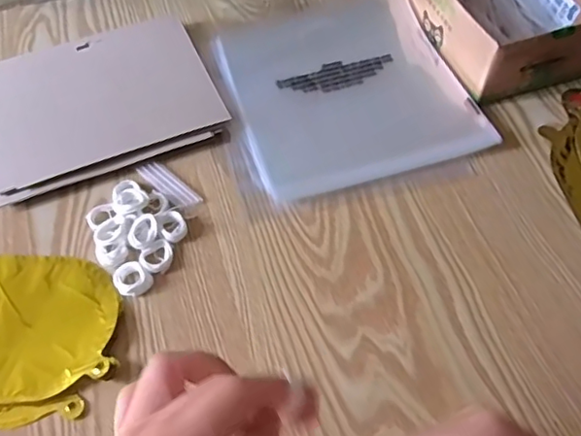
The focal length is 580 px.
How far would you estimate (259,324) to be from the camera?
43.3cm

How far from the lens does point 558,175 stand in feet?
1.662

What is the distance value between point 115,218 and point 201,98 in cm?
14.7

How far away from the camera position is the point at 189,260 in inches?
18.10

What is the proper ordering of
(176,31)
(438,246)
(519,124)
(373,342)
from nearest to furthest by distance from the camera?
(373,342) → (438,246) → (519,124) → (176,31)

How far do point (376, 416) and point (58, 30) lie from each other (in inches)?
20.17

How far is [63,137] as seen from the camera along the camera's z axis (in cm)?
52.4

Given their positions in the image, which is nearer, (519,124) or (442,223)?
(442,223)

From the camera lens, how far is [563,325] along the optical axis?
17.11 inches

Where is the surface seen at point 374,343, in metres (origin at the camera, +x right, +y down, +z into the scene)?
(0.059, 0.088, 0.426)

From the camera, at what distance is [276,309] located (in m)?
0.439

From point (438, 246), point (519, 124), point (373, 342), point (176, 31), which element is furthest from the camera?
point (176, 31)

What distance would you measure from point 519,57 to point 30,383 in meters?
0.466

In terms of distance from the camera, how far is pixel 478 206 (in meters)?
0.490

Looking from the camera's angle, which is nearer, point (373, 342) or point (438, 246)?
point (373, 342)

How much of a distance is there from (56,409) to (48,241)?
0.462 ft

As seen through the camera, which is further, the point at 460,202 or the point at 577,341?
the point at 460,202

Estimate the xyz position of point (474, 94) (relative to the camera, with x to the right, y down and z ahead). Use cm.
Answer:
(16.7, -11.4, 53.9)

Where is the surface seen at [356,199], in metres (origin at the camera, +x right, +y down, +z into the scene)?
(0.054, -0.016, 0.492)

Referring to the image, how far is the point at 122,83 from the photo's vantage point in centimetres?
55.9

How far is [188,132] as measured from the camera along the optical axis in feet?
1.721

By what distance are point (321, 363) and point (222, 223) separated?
0.139 metres

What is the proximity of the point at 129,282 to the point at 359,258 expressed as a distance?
0.180 meters
